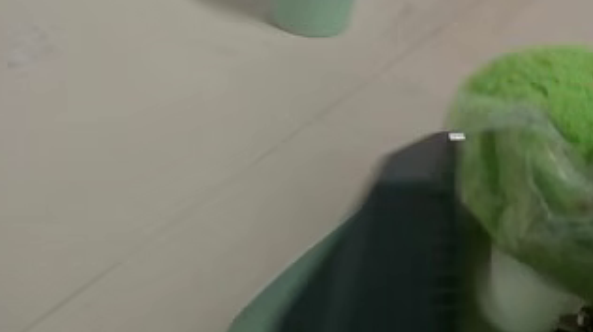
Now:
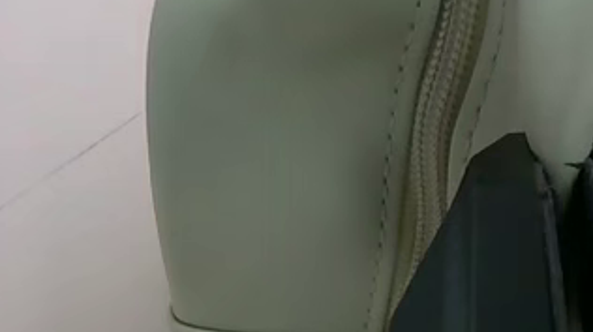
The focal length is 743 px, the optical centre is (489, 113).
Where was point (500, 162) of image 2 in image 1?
on the gripper
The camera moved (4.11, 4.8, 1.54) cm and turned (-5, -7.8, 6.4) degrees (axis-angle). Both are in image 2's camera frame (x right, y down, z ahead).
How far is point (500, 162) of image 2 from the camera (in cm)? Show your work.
Match in image 1: it moves with the camera, so can't triangulate
Depth by eye ~ 8.3 cm
